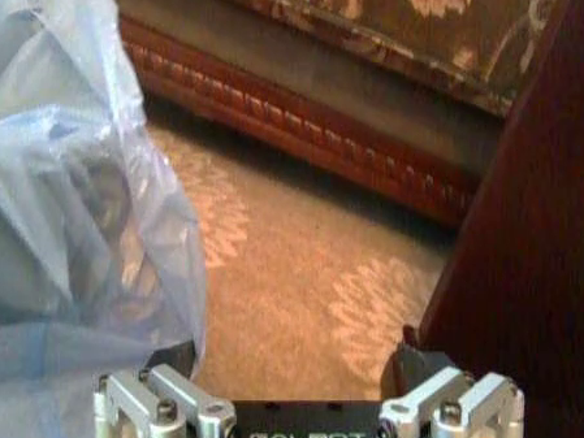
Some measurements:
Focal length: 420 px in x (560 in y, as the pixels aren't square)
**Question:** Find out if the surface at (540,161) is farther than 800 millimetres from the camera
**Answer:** no

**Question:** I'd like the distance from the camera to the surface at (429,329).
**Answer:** 50.6 centimetres

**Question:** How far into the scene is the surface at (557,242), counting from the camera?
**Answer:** 45.7 centimetres

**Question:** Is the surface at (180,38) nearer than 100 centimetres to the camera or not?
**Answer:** yes

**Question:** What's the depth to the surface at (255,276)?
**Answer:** 63.9 centimetres

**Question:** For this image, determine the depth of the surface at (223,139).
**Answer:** 95.9 centimetres

